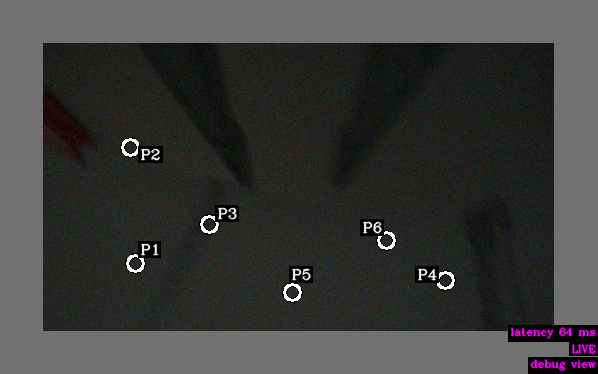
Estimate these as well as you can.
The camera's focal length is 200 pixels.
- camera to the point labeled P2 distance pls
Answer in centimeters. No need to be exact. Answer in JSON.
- {"result_cm": 42}
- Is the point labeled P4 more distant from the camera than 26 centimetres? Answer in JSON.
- {"result": true}
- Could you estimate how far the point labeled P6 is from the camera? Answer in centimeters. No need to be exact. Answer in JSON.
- {"result_cm": 71}
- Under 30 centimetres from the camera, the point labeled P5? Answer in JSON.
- {"result": false}
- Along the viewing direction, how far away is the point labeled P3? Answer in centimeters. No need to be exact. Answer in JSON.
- {"result_cm": 72}
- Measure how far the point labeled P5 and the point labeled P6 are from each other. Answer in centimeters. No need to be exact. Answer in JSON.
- {"result_cm": 38}
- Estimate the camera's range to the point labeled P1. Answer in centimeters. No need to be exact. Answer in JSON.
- {"result_cm": 64}
